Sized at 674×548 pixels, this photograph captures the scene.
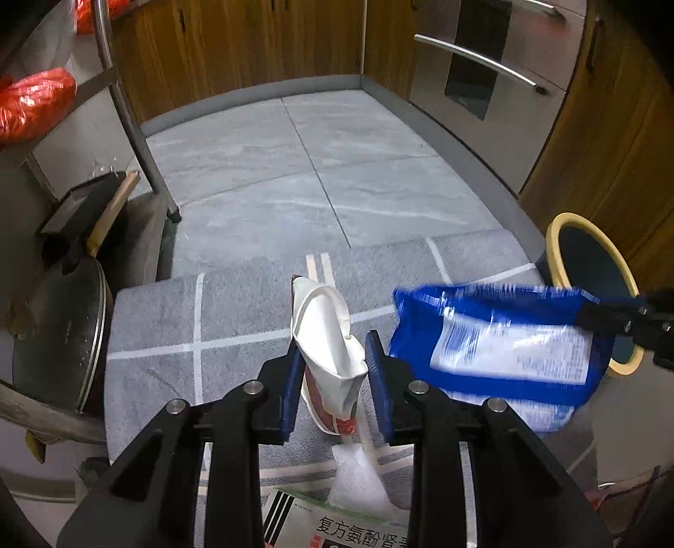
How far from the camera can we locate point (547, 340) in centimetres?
12.0

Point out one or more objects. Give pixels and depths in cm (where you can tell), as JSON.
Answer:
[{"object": "grey mat", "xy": [236, 312], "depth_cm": 22.3}, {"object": "white tissue", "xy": [354, 476], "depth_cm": 13.2}, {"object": "pot lid", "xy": [63, 337]}, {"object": "green-and-white medicine box", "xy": [337, 526]}, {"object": "crushed white paper cup", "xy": [326, 332], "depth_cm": 10.4}]

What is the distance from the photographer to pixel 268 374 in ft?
0.286

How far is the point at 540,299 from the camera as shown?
4.93 inches

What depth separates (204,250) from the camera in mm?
554

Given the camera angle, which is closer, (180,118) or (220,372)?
(220,372)

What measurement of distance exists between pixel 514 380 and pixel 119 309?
1.228 feet

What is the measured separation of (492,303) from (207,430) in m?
0.171

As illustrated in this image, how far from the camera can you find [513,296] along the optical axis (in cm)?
13.7

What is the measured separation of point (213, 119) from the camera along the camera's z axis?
982mm

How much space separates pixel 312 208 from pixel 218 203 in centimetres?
26.5

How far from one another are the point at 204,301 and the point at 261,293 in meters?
0.059

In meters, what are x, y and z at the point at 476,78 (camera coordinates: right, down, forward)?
(0.386, -0.535, 0.462)

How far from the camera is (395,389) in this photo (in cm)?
7.8

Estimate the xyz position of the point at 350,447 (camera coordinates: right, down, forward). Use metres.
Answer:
(0.011, 0.117, 0.150)

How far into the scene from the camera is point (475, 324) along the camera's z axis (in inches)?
6.00

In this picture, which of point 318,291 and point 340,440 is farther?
point 340,440

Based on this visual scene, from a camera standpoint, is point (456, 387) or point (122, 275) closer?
point (456, 387)
